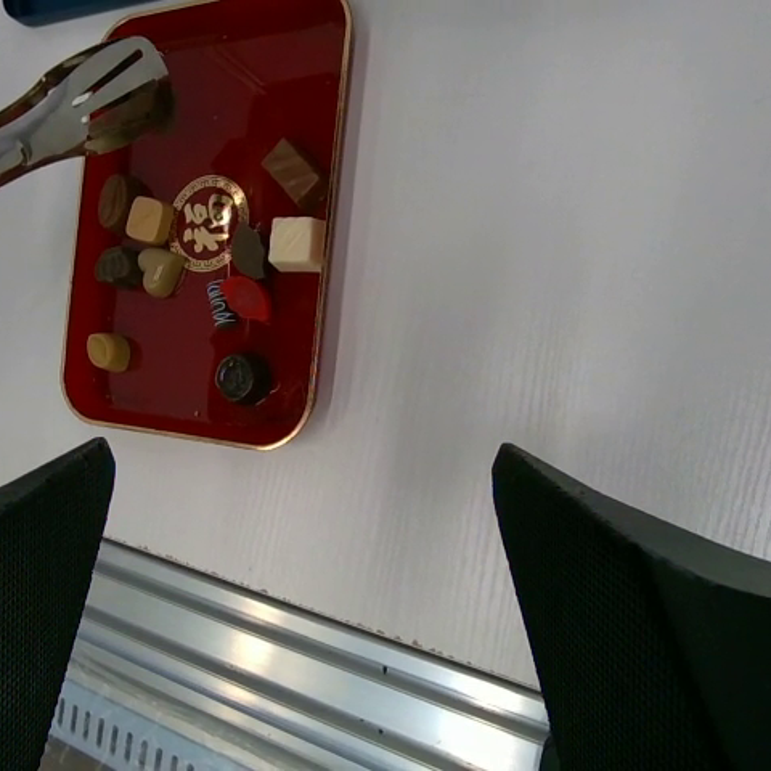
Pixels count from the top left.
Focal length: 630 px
**The chocolate — how wide is it in reality? Round it. Answer in a sentence.**
Edge to edge, the chocolate spans 3 cm.

**Depth to the red tray, please. Round it. Answer in a sentence.**
The estimated depth of the red tray from the camera is 34 cm.

